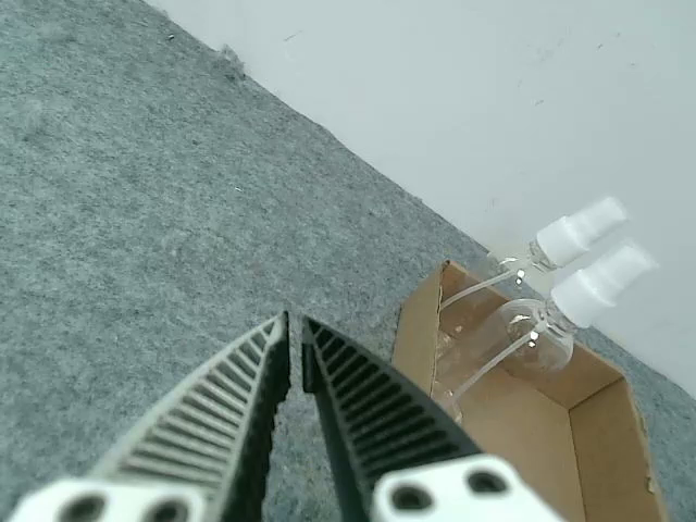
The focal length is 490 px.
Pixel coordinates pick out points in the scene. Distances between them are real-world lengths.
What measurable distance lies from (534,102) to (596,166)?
0.257ft

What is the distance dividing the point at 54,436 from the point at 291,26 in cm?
34.1

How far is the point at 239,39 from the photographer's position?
412 mm

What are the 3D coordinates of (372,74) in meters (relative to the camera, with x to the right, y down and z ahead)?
(0.026, -0.153, 0.411)

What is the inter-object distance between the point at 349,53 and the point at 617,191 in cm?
25.5

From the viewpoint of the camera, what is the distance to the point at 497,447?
0.985 feet

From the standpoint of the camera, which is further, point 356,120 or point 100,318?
point 356,120

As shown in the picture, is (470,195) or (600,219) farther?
(470,195)

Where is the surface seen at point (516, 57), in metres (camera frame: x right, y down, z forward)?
(0.135, -0.156, 0.384)

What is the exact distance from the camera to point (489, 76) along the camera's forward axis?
39.5 cm

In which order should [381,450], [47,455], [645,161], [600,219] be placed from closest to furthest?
[381,450] < [47,455] < [600,219] < [645,161]

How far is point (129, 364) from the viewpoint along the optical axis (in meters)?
0.211

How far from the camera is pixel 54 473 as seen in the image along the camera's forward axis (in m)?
0.175

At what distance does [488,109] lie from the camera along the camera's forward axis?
16.14 inches

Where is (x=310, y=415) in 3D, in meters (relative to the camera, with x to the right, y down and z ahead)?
(-0.015, 0.076, 0.240)

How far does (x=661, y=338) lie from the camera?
0.482 meters

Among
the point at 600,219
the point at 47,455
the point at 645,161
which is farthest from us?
the point at 645,161

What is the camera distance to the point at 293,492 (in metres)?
0.212

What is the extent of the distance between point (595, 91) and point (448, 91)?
11.1 cm

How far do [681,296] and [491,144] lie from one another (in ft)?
0.766

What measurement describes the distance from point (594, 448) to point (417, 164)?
259 mm

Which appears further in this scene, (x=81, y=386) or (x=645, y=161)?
(x=645, y=161)

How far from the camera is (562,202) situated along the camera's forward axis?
443 millimetres
